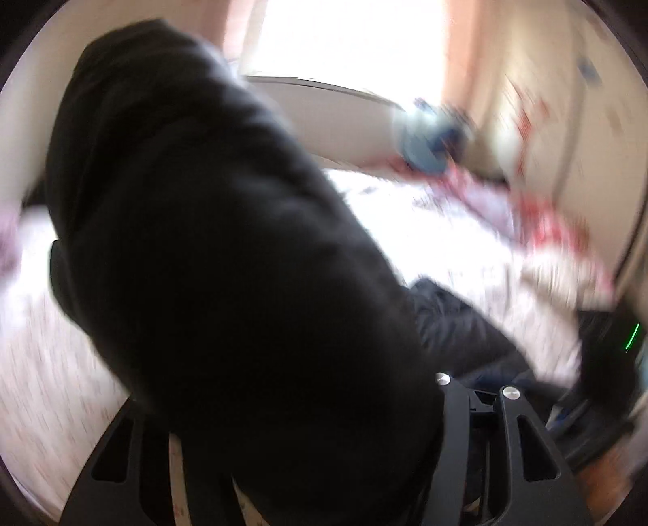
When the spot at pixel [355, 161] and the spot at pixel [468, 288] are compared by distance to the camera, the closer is the spot at pixel [468, 288].
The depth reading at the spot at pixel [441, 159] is 39 inches.
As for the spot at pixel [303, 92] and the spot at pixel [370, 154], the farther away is the spot at pixel [370, 154].
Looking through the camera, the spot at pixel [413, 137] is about 38 inches away.
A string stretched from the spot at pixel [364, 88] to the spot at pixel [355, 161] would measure 14 inches.
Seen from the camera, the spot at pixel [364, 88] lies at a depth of 33 inches.
